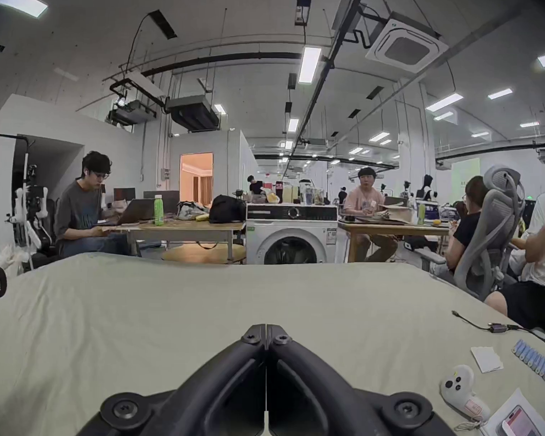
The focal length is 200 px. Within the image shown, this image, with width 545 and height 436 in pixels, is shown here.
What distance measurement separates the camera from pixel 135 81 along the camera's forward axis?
111.54 inches

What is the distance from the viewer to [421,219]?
1.308 m

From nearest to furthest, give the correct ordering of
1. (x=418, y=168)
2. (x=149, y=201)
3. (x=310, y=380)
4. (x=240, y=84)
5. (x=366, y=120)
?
(x=310, y=380) → (x=149, y=201) → (x=418, y=168) → (x=240, y=84) → (x=366, y=120)

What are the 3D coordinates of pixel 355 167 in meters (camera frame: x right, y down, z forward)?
(3.357, -2.096, 7.717)

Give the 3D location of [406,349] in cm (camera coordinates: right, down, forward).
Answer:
(29.6, 27.4, 31.6)

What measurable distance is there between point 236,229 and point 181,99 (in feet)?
16.566

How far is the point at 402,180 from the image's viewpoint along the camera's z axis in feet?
18.374

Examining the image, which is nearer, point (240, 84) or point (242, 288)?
point (242, 288)

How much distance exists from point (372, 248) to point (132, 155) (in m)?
6.376

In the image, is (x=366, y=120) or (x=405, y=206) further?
(x=366, y=120)

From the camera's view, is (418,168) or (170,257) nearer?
(170,257)

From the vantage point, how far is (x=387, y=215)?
132.5 cm

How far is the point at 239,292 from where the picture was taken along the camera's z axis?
2.089 ft

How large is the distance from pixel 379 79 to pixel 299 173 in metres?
4.672

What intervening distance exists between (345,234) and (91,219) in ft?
6.291

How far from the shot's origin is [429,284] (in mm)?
661

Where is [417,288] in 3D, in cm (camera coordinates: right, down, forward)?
(56.8, 25.9, 62.9)

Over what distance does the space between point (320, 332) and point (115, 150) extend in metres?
6.189

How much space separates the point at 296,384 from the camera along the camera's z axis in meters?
0.058

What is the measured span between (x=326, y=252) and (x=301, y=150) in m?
7.451

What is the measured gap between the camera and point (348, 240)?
1349 millimetres

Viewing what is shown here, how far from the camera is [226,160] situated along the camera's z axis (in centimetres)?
604.0

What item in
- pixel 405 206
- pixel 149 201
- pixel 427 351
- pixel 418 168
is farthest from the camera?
pixel 418 168
